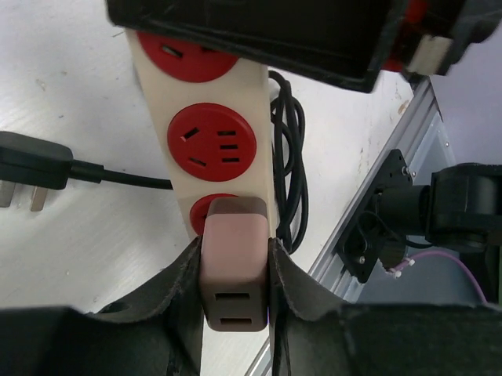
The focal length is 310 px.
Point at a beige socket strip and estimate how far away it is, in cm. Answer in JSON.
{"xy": [241, 90], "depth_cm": 10.4}
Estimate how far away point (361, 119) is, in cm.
40.4
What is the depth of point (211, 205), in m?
0.133
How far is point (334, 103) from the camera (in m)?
0.367
